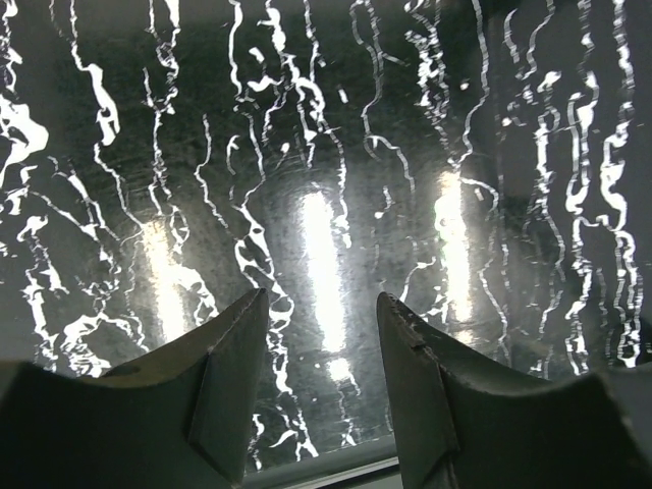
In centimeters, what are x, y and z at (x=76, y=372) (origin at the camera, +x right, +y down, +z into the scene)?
(-18.3, 9.1, 28.7)

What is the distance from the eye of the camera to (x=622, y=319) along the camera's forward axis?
390mm

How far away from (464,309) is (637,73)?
10.40 inches

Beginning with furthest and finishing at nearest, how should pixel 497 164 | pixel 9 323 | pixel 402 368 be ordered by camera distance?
1. pixel 497 164
2. pixel 9 323
3. pixel 402 368

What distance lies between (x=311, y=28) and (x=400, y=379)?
0.27m

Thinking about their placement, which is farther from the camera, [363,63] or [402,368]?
[363,63]

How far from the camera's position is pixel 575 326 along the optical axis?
0.38 metres

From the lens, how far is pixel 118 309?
0.944 feet

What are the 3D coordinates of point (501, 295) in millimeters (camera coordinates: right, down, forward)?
(157, 43, 356)

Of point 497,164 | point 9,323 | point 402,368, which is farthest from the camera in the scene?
point 497,164

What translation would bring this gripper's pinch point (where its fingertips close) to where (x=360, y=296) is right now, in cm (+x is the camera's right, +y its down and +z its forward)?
(2.9, 2.1, 17.8)

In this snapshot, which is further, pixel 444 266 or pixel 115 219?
pixel 444 266

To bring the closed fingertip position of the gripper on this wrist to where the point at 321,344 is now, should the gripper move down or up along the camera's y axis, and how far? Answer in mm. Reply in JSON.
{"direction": "down", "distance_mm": 60}

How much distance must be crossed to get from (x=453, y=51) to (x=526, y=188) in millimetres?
132

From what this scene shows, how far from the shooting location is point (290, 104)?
0.964 feet

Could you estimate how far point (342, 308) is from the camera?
32.5 cm

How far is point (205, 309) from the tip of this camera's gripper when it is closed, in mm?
179

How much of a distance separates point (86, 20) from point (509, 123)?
325 mm

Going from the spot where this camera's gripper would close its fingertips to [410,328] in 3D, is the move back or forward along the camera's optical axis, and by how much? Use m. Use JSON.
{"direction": "back", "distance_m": 0.045}

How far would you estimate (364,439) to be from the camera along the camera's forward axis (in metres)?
0.35

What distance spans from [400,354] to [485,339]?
0.955 ft

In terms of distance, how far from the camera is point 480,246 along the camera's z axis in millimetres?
344

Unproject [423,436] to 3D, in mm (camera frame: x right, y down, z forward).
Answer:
(19, 38, 80)

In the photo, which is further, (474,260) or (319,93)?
(474,260)

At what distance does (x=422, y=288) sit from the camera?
1.109ft

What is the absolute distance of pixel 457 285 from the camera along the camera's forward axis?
0.34m

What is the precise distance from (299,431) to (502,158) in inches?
11.36
